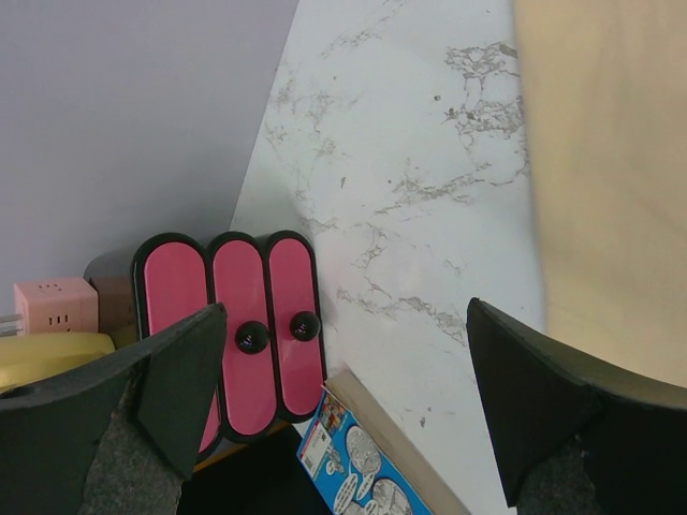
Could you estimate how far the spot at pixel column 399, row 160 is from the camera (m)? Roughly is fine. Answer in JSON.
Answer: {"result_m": 0.36}
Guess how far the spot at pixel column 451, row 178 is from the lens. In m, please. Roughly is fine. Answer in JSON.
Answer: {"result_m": 0.33}
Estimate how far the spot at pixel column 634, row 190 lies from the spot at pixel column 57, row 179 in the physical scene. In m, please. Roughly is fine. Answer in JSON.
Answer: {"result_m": 0.50}
